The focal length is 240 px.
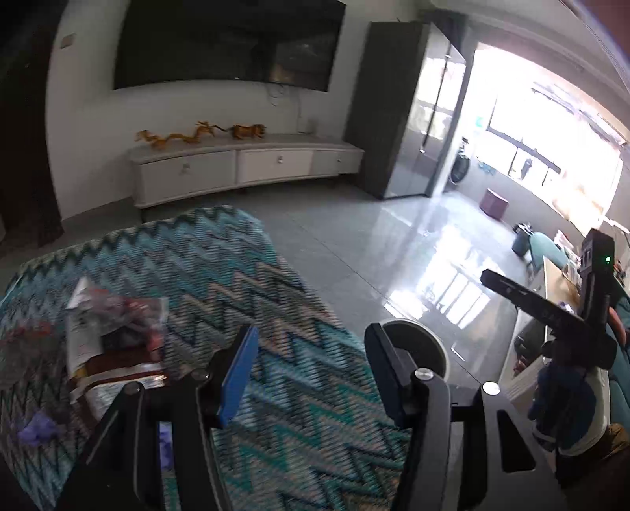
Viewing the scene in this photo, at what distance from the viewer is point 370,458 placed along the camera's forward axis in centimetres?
18.8

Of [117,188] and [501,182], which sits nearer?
[117,188]

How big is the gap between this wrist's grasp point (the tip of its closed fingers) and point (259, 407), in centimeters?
15.3

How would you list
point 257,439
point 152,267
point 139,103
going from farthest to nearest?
point 139,103 → point 152,267 → point 257,439

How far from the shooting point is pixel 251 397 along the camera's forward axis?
0.224m

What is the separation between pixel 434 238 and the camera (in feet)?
5.598

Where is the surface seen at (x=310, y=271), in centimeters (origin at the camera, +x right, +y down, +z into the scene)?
(-0.7, 2.9, 112.4)

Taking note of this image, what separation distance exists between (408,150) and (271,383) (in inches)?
83.71

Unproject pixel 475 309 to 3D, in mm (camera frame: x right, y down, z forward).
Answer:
(936, 256, 1134)

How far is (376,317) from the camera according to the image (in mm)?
973

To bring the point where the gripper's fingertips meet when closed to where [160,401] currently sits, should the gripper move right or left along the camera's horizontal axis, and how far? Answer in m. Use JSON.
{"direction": "left", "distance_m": 0.051}

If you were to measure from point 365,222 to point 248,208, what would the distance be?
0.796 m

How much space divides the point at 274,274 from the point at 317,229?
1.092 m

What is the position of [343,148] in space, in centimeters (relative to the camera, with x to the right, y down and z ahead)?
(26.3, -96.1, 181.2)

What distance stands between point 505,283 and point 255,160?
4.953 feet

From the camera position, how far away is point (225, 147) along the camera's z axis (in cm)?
122.9

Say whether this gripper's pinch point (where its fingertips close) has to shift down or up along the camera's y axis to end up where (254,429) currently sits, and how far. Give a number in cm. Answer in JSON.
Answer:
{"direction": "down", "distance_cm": 13.0}

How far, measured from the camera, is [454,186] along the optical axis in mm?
3086

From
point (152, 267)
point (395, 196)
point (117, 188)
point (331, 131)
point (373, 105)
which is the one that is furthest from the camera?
point (395, 196)

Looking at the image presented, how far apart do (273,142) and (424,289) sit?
50.60 inches

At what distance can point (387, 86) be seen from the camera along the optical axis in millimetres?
1544

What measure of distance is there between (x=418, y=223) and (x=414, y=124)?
863 mm

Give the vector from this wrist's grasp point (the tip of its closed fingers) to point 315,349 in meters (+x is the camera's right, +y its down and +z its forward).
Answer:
(0.005, 0.070, 0.157)

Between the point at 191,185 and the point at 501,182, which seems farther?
the point at 501,182

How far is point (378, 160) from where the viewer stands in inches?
75.17

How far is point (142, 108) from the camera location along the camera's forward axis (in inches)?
36.04

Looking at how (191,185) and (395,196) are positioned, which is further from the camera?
(395,196)
